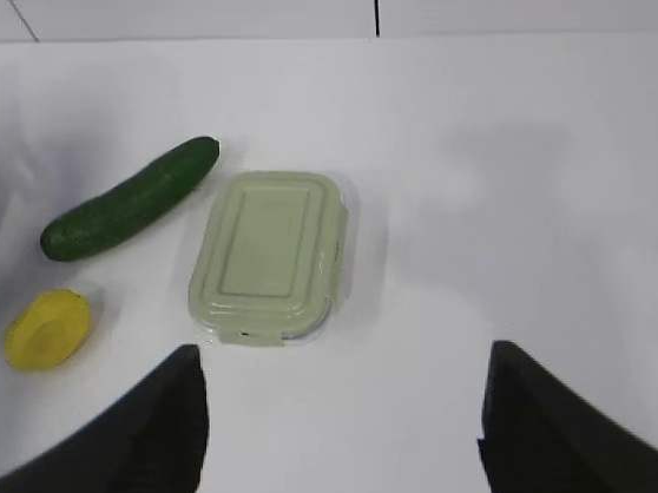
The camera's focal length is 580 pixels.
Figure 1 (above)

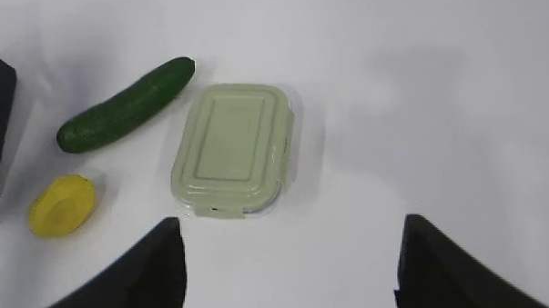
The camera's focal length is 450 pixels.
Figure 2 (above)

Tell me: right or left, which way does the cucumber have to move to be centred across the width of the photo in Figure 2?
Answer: right
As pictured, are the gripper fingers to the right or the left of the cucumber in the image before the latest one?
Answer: right
